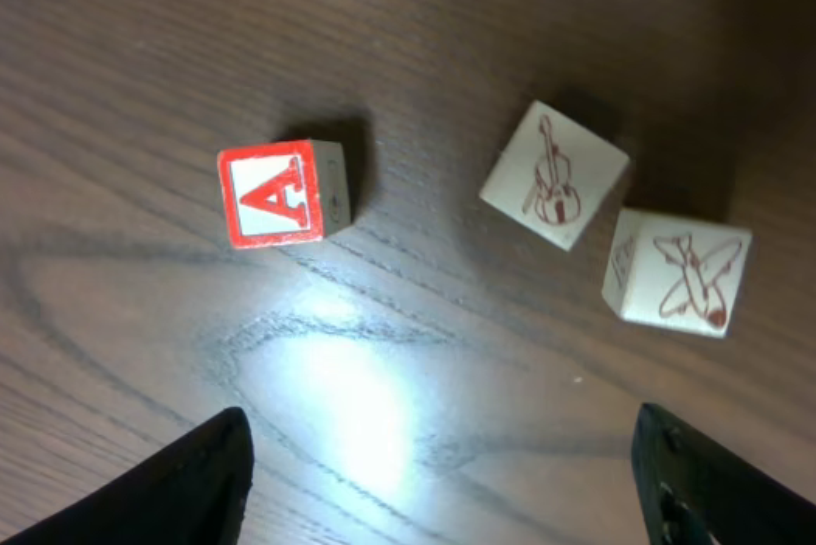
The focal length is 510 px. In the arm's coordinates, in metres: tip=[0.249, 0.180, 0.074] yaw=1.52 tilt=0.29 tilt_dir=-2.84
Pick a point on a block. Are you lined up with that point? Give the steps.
Block: at (559, 166)
Where the gripper would land: (459, 326)
Error right in the image ≈ 0.028 m
Error up in the image ≈ 0.054 m
Image right, in the arm's axes = (cos(yaw), sin(yaw)) = (cos(1.52), sin(1.52)) = (0.051, 0.999)
Image up, in the arm's axes = (-sin(yaw), cos(yaw)) = (-0.999, 0.051)
Move = error right × image right + error up × image up = 0.028 × (0.051, 0.999) + 0.054 × (-0.999, 0.051) = (-0.053, 0.031) m
Target = tip + move = (0.249, 0.180) + (-0.053, 0.031) = (0.196, 0.211) m
Length of the move = √((-0.053)² + 0.031²) = 0.061 m
Lined up (within 0.02 m)? 0.061 ≥ 0.02, so no
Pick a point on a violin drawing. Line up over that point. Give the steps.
Violin drawing: at (553, 196)
Where the gripper would land: (459, 326)
Error right in the image ≈ 0.027 m
Error up in the image ≈ 0.045 m
Image right, in the arm's axes = (cos(yaw), sin(yaw)) = (cos(1.52), sin(1.52)) = (0.051, 0.999)
Image up, in the arm's axes = (-sin(yaw), cos(yaw)) = (-0.999, 0.051)
Move = error right × image right + error up × image up = 0.027 × (0.051, 0.999) + 0.045 × (-0.999, 0.051) = (-0.044, 0.029) m
Target = tip + move = (0.249, 0.180) + (-0.044, 0.029) = (0.205, 0.209) m
Length of the move = √((-0.044)² + 0.029²) = 0.053 m
Lined up before moving (within 0.02 m)? 0.053 ≥ 0.02, so no
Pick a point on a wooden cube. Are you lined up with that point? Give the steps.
Wooden cube: at (284, 182)
Where the gripper would land: (459, 326)
Error right in the image ≈ -0.049 m
Error up in the image ≈ 0.050 m
Image right, in the arm's axes = (cos(yaw), sin(yaw)) = (cos(1.52), sin(1.52)) = (0.051, 0.999)
Image up, in the arm's axes = (-sin(yaw), cos(yaw)) = (-0.999, 0.051)
Move = error right × image right + error up × image up = -0.049 × (0.051, 0.999) + 0.050 × (-0.999, 0.051) = (-0.052, -0.046) m
Target = tip + move = (0.249, 0.180) + (-0.052, -0.046) = (0.197, 0.134) m
Length of the move = √((-0.052)² + (-0.046)²) = 0.069 m
Lined up (within 0.02 m)? 0.069 ≥ 0.02, so no
